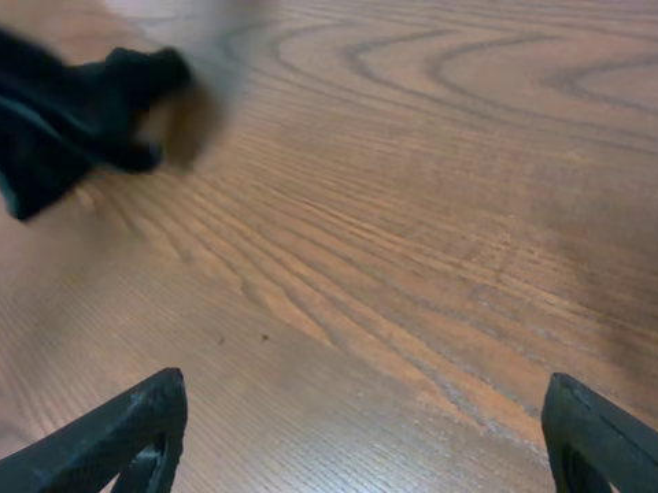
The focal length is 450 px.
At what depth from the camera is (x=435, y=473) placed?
23.9cm

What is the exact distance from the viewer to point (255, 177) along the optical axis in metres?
0.408

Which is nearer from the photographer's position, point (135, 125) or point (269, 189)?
point (269, 189)

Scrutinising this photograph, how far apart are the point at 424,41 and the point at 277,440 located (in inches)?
13.50

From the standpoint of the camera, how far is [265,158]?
41.3 cm

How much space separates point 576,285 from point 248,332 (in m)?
0.225

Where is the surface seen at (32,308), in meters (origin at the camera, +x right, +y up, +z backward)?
(-0.298, -0.063, -0.470)

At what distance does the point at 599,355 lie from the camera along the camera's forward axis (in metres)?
0.226

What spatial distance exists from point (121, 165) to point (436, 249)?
1.157 ft

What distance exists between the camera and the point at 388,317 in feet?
0.953

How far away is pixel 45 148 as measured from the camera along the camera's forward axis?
495mm

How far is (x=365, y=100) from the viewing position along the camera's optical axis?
388 millimetres

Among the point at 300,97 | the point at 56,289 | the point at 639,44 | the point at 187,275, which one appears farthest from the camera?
the point at 56,289

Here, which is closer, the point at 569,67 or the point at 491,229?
the point at 491,229

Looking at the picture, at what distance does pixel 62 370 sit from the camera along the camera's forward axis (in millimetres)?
409

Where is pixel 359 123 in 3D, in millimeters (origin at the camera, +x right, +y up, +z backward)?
(27, 105, -379)

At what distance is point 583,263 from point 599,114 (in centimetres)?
11.0
